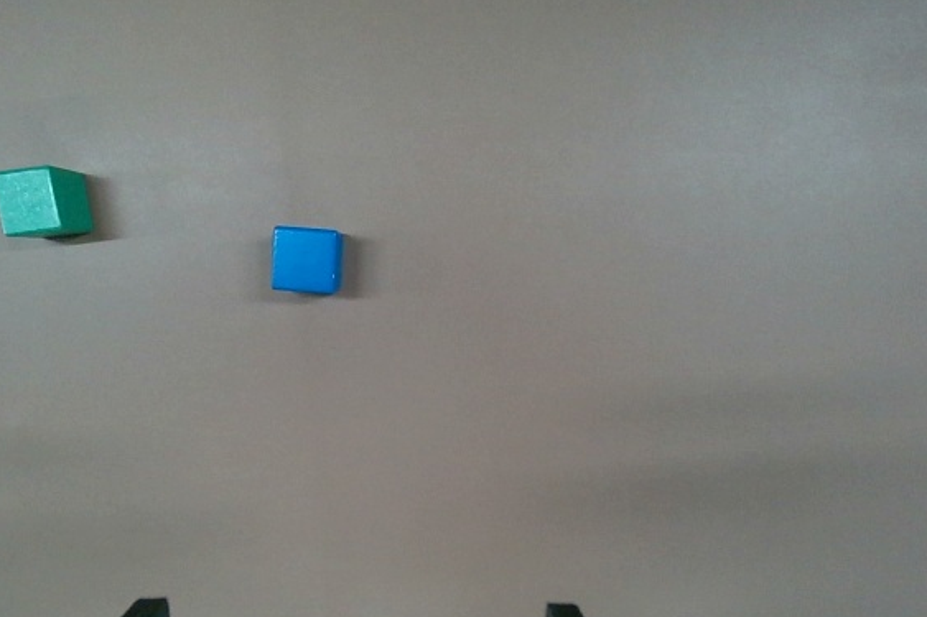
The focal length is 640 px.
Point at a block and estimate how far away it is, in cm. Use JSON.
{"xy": [41, 199], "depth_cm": 50.4}
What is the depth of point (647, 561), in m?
0.579
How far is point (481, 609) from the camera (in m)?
0.597
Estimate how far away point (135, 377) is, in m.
0.571
